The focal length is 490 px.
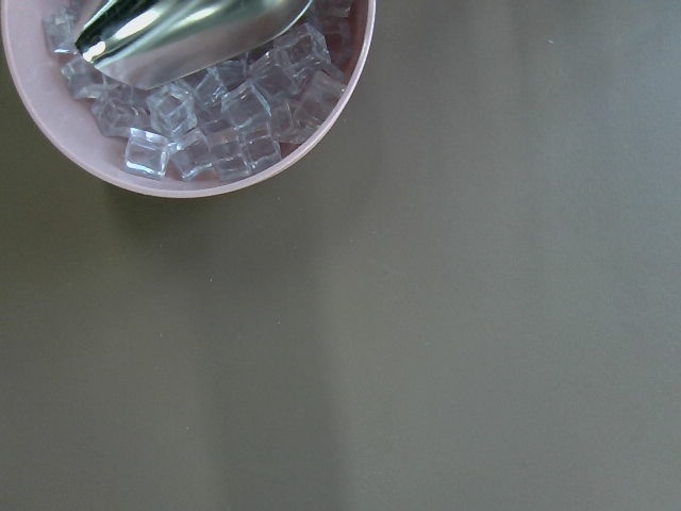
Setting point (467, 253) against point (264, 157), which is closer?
point (264, 157)

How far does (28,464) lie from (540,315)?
0.386m

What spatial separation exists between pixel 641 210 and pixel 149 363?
0.355 m

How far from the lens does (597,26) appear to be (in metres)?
0.325

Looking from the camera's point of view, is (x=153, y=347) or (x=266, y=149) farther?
(x=153, y=347)

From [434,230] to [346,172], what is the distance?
0.238ft

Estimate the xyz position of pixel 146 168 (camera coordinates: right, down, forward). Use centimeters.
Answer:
(-11.4, -5.0, 28.7)

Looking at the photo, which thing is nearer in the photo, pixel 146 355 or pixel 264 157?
pixel 264 157

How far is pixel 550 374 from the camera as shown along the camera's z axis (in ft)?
1.092

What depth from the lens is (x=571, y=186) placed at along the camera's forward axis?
32.9 centimetres

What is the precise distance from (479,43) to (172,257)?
0.848ft

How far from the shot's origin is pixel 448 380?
0.338 metres

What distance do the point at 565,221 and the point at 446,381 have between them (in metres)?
0.134

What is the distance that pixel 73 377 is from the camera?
0.360m

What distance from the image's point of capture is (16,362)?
36.3 cm

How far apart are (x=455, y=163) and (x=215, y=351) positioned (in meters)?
0.214

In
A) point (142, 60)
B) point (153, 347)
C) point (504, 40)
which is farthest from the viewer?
point (153, 347)

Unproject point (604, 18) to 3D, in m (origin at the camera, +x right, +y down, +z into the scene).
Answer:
(0.174, -0.156, 0.325)

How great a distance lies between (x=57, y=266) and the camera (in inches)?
14.14

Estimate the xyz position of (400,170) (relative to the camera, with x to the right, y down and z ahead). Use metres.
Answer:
(0.040, -0.057, 0.337)

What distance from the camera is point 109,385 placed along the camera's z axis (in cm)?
35.8

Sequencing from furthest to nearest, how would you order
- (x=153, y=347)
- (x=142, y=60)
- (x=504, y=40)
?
(x=153, y=347) > (x=504, y=40) > (x=142, y=60)

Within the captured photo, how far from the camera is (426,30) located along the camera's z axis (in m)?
0.334
